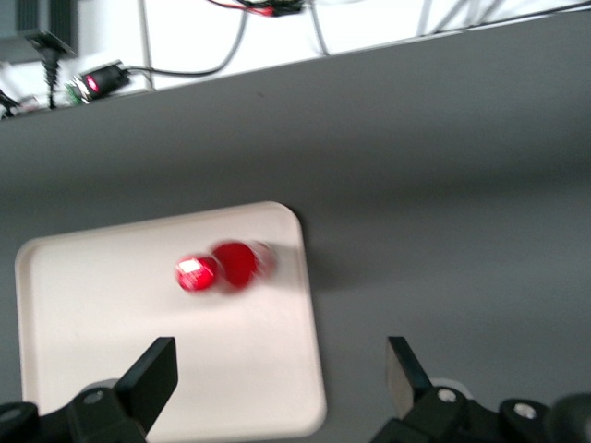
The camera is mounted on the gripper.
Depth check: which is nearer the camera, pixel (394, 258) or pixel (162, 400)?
pixel (162, 400)
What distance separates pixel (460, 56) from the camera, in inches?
approx. 16.6 inches
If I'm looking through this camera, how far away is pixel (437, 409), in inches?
approx. 3.5 inches
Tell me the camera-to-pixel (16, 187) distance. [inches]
approx. 18.9 inches
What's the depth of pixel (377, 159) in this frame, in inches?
approx. 16.7 inches
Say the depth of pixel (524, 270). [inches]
approx. 15.5 inches
